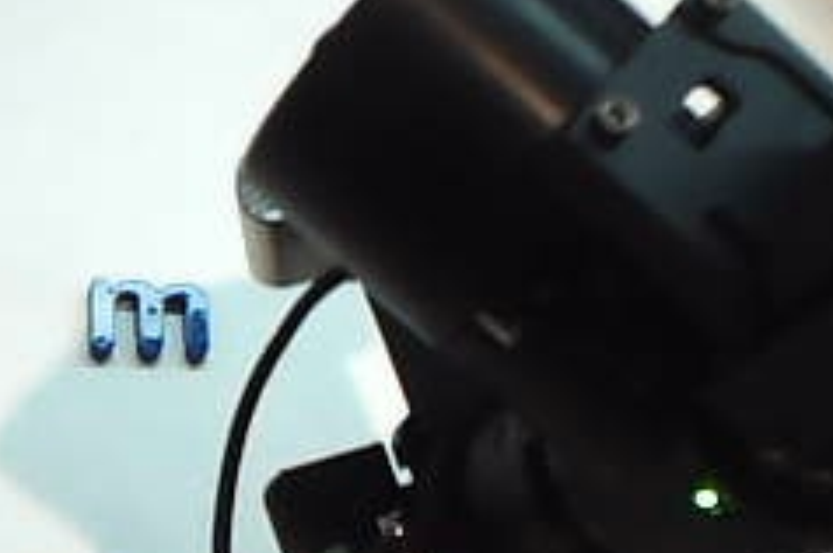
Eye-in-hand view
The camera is 44.4 cm above the table.
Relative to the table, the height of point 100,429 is 0.0 cm.
